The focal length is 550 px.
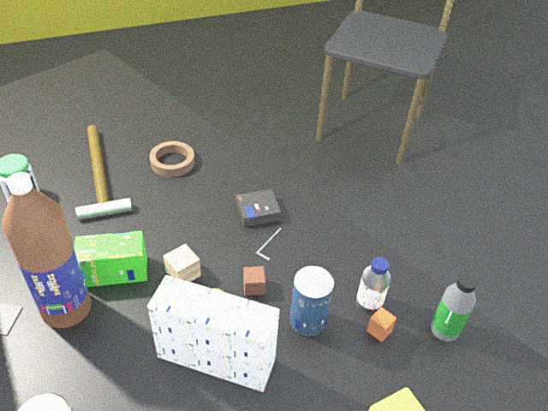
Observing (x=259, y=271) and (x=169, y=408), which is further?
(x=259, y=271)

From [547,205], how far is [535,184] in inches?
5.01

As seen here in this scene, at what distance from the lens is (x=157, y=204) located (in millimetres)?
1195

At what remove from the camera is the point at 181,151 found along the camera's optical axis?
1.316 meters

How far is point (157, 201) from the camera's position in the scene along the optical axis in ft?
3.939

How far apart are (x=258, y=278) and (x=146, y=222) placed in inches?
11.63

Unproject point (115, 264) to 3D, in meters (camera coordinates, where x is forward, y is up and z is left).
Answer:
(0.997, -0.107, 0.290)

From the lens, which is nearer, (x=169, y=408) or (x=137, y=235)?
(x=169, y=408)

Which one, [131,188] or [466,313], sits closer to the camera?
[466,313]

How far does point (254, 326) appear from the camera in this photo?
80.9cm

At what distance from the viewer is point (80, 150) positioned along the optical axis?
4.311ft

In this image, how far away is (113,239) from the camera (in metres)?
1.016

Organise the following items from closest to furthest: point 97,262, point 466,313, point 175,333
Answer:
point 175,333
point 466,313
point 97,262

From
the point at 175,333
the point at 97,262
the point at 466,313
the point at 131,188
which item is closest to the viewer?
the point at 175,333

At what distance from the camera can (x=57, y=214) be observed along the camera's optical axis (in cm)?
82.9

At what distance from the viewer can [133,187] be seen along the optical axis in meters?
1.230

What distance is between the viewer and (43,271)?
0.854 m

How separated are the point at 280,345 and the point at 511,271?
4.458 feet

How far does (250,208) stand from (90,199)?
35.3 cm

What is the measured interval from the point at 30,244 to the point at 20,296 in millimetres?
250

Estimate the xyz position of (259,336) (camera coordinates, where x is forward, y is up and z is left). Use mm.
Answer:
(796, -191, 22)

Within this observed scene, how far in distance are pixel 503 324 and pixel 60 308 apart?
1.476 m

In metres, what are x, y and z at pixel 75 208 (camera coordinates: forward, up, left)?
(1.174, -0.006, 0.426)
